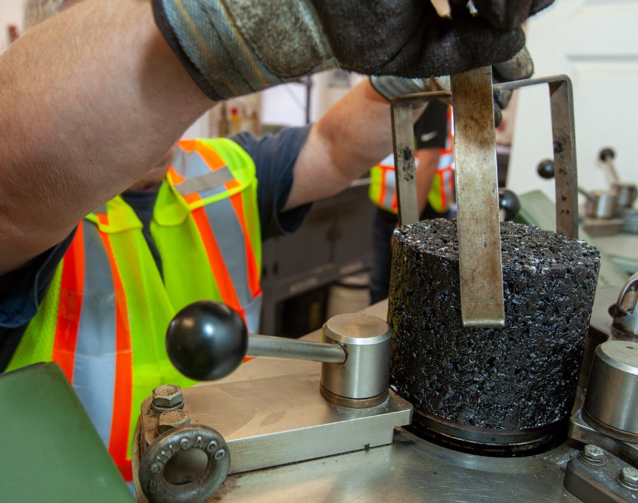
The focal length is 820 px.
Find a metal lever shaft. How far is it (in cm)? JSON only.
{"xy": [294, 349], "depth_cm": 59.7}
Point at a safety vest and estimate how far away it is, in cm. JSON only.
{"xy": [134, 294], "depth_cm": 101.3}
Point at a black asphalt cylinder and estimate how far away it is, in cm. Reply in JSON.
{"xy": [489, 358], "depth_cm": 63.5}
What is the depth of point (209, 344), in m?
0.54
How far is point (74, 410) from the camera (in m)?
0.61
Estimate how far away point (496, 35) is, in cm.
59.1
